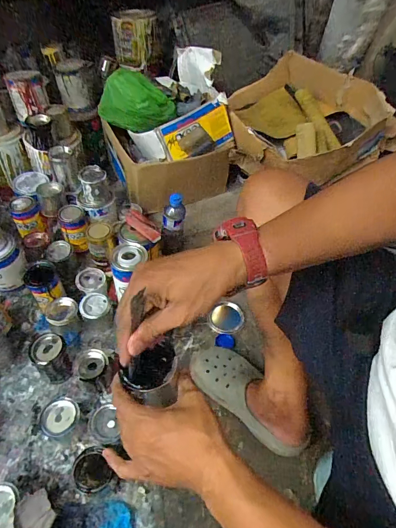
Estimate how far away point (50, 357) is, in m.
0.696
